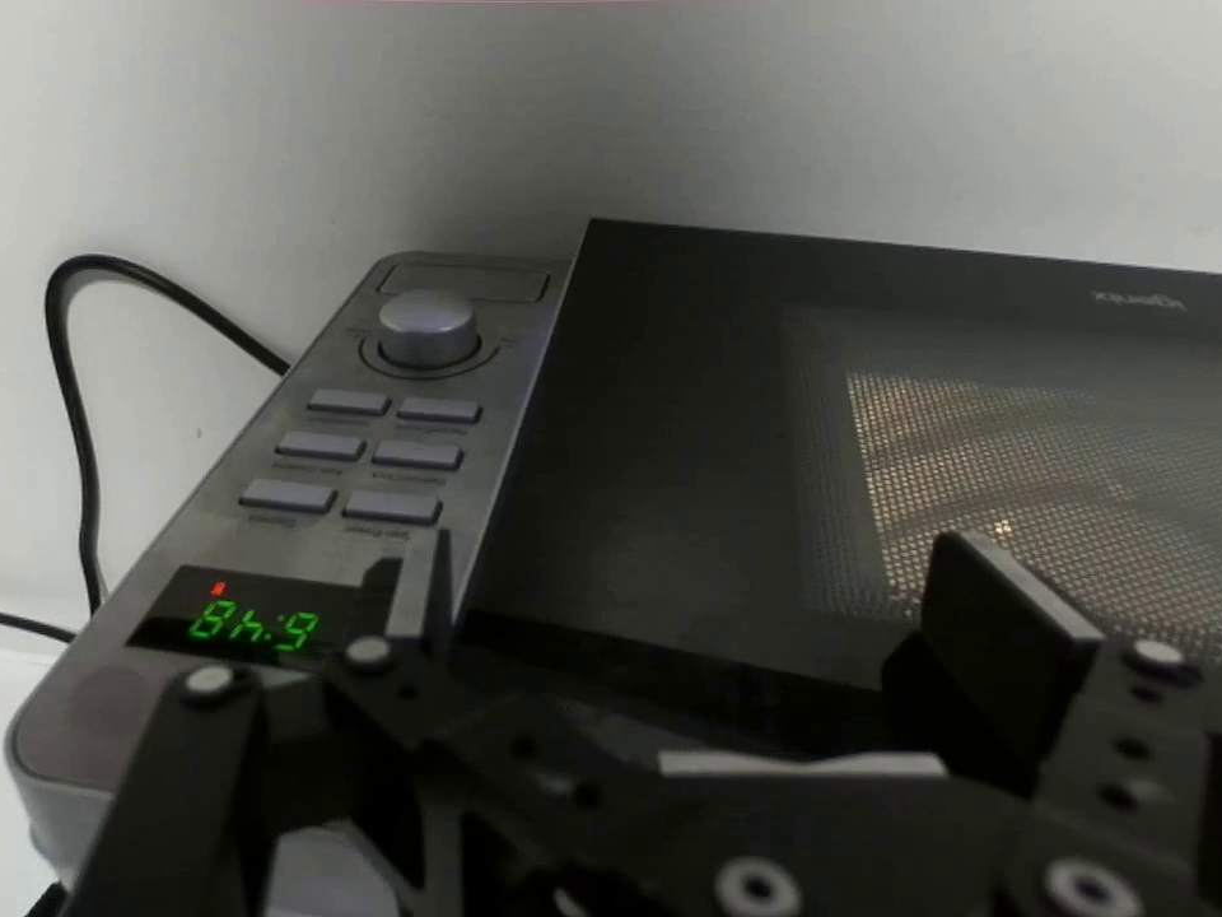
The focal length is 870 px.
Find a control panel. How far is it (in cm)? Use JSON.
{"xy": [322, 534], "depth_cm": 20.5}
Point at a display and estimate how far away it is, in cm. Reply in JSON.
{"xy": [252, 624], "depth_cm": 18.3}
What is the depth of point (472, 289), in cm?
31.1
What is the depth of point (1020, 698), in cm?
12.8
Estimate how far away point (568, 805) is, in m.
0.08
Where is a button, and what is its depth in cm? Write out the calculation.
Location: (393, 507)
Opposite edges: (347, 502), (440, 512)
Apparent size = √((440 − 347)² + (512 − 502)²) = 94 px
Actual size ≈ 2.3 cm
Depth = focal length × actual size / apparent size = 870 × 2.3 / 94 = 21.3 cm
